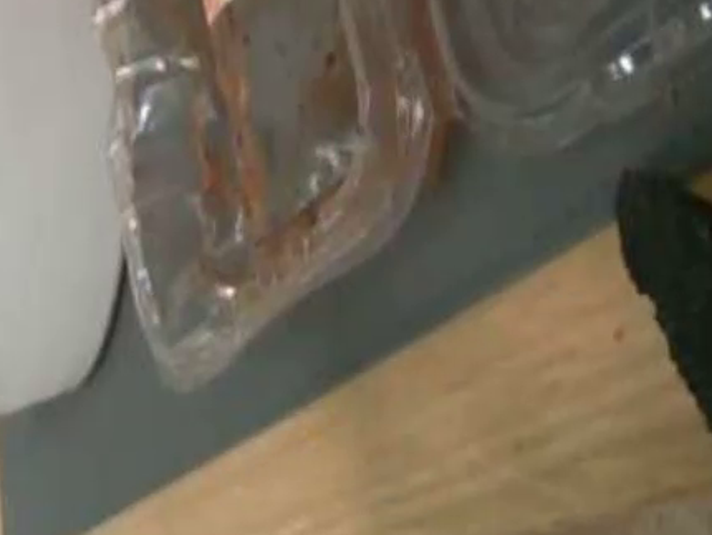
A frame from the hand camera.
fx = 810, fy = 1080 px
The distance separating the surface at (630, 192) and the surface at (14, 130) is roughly 19.4 cm.
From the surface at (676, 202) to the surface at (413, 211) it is 6.7 cm.
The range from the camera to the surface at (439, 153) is 17.1 cm.
